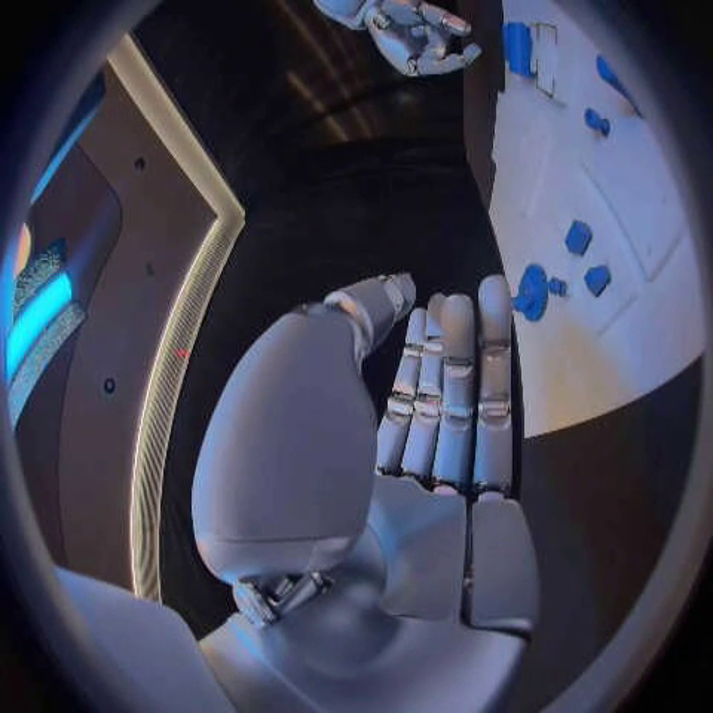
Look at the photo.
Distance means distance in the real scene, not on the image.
What's the distance between the point at x=320, y=162 and the point at x=269, y=311? 92 cm
How far from the camera would you say the point at x=260, y=229 is? 127 cm
Judging by depth only, is the point at x=320, y=162 nearer to the viewer than the point at x=381, y=225? Reply YES or NO. NO
Guess how far the point at x=378, y=189 is from the lens. 96 cm
How much farther than the point at x=507, y=165 is the point at x=269, y=311 from the camera? 79 cm
For this image, determine the depth of the point at x=181, y=407. 112 cm
